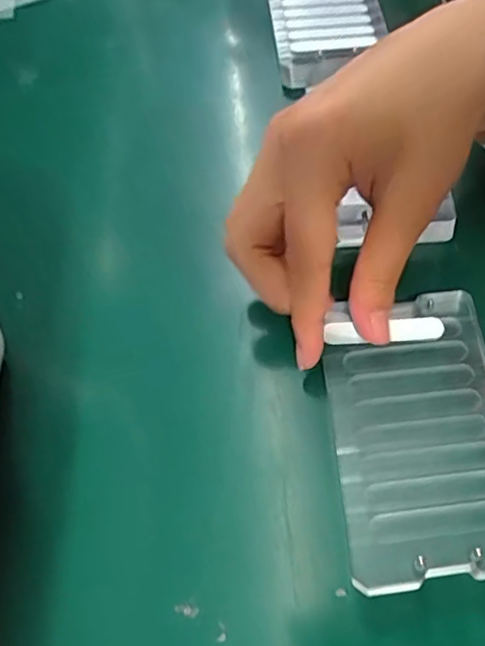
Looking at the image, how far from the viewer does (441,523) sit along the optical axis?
16.7cm

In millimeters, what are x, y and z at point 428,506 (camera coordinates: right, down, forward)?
(68, 67, 172)

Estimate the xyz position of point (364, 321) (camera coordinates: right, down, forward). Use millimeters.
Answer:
(53, 3, 217)

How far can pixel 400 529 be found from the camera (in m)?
0.169

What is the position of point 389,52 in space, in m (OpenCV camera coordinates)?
(0.058, -0.090, 0.213)

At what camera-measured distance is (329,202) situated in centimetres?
20.3

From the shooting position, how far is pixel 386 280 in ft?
0.708

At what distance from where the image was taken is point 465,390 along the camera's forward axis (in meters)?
0.199

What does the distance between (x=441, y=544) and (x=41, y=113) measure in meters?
0.337

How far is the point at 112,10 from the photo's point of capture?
452mm

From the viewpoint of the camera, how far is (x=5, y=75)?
0.401 m

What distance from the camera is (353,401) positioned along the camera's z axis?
8.15 inches

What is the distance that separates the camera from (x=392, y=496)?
17.7 cm
